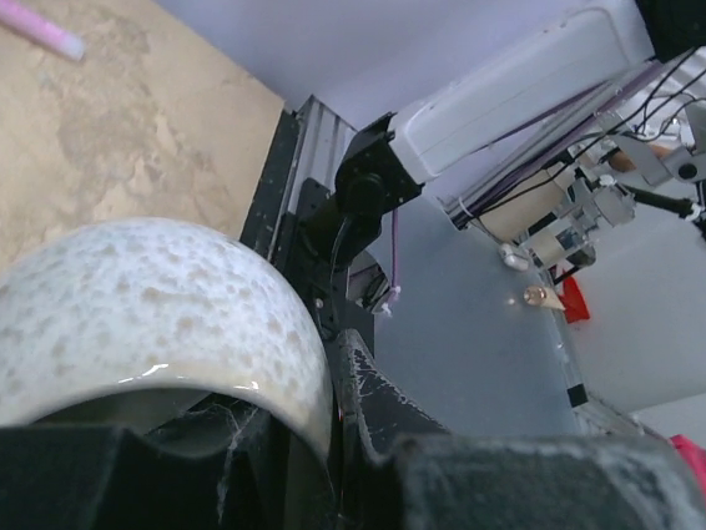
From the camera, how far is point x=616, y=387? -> 273.6 cm.
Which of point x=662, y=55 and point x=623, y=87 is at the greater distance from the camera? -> Point x=623, y=87.
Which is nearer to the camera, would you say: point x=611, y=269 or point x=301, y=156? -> Point x=301, y=156.
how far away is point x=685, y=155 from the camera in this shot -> 72.5 cm.
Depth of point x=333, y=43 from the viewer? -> 65.2 cm.
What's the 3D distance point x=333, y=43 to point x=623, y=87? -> 39.1 cm.
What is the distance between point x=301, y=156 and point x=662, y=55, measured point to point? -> 39.5 cm.
